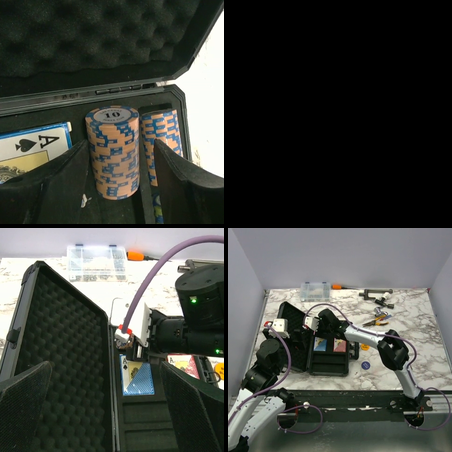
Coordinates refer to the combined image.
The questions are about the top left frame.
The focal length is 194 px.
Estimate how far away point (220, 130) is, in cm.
30.1
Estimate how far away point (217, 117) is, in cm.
29.6
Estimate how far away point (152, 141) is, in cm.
17.4
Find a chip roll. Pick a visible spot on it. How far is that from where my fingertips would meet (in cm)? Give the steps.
Where the fingertips would meet: pixel (121, 143), depth ≈ 14.9 cm
Chip roll: pixel (113, 151), depth ≈ 14.1 cm
Ahead = object depth - fingertip depth = 14.1 - 14.9 = -0.8 cm
Right of the fingertips ≈ -0.6 cm
Down from the fingertips ≈ 0.5 cm
Distance = √(ahead² + right² + down²) = √((-0.8)² + (-0.6)² + 0.5²) = 1.1 cm
